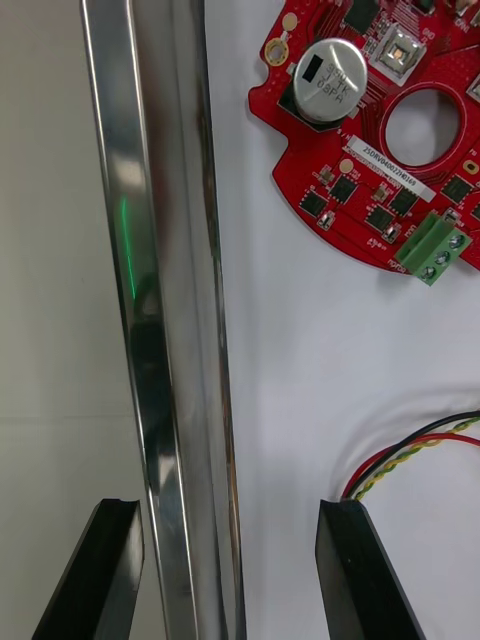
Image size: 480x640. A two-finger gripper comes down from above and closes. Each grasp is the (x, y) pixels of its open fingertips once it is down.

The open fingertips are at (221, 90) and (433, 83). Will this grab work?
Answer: Yes

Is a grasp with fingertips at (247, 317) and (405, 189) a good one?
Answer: No

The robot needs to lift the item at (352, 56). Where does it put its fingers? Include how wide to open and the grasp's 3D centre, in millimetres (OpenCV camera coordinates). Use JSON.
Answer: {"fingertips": [[259, 40], [387, 133]], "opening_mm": 39, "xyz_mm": [23, -57, 96]}

